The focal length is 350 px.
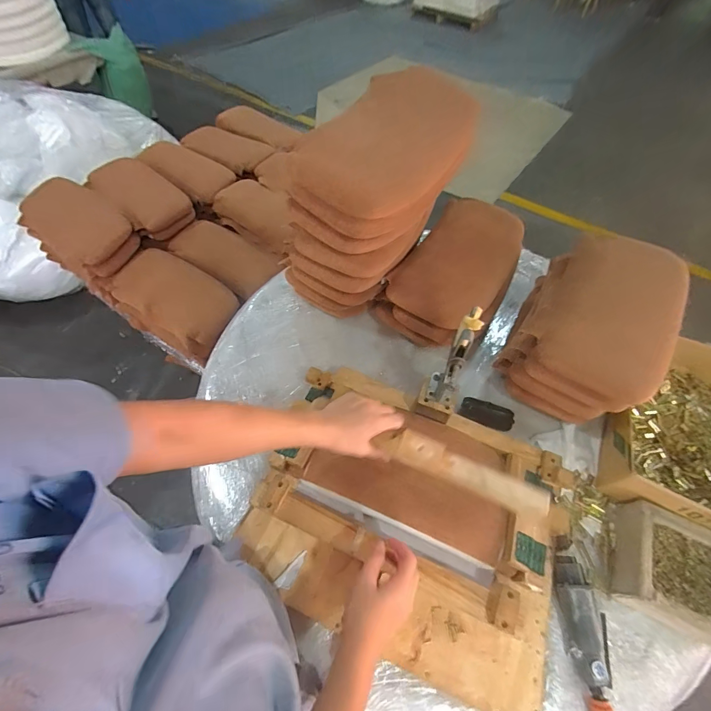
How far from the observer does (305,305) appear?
946mm

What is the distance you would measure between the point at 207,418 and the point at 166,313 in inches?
37.30

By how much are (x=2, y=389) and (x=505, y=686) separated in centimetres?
73.5

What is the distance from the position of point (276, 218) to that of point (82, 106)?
70.39 inches

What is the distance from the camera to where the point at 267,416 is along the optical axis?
482 mm

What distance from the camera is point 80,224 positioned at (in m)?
1.340

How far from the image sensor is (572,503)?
2.260 feet

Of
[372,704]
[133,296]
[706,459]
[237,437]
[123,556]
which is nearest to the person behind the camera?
[123,556]

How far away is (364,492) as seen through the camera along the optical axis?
2.092 feet

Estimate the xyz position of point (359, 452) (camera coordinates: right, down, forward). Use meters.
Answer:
(0.006, 0.156, 0.560)

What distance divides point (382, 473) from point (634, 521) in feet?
1.500

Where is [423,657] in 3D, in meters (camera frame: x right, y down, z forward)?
(0.106, 0.471, 0.544)

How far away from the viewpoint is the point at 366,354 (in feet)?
2.856

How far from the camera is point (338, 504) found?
63.8 cm

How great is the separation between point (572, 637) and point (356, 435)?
0.486 m

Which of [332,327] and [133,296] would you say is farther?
[133,296]

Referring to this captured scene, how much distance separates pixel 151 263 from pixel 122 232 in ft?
0.543

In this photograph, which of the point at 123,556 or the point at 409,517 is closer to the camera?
the point at 123,556

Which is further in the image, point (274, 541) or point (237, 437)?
point (274, 541)

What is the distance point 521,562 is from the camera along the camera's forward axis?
57.6 cm

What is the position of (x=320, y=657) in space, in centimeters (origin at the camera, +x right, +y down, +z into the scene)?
(-5.5, 47.8, 55.2)

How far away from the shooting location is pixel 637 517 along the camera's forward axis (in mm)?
623

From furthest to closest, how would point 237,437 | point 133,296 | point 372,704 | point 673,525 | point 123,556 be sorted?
point 133,296
point 673,525
point 372,704
point 237,437
point 123,556
